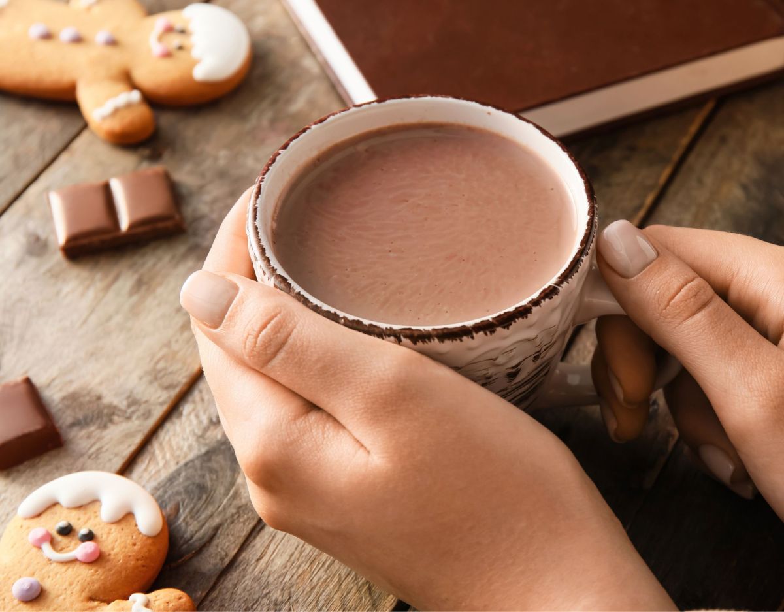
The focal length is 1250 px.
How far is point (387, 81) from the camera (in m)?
0.43
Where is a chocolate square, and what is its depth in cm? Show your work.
Location: (114, 212)
Edges: (55, 225), (174, 200)
Size in the image = √((174 - 55)² + (225 - 200)²) = 122 px
Real size ≈ 4.0 cm
Depth = focal length × real size / size in the image = 1250 × 4.0 / 122 = 41.0 cm
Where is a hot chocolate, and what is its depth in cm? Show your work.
Location: (423, 225)
Edges: (273, 232), (573, 218)
Size in the image = √((573 - 273)² + (232 - 218)²) = 300 px
Real size ≈ 7.7 cm
Depth = focal length × real size / size in the image = 1250 × 7.7 / 300 = 32.1 cm
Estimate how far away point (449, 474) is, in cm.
28.9
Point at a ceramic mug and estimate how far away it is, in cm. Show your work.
Location: (485, 340)
Edges: (294, 136), (661, 384)
Size in the image = √((661 - 294)² + (384 - 136)²) = 443 px
Real size ≈ 11.0 cm
Depth = focal length × real size / size in the image = 1250 × 11.0 / 443 = 31.0 cm
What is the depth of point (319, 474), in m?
0.29
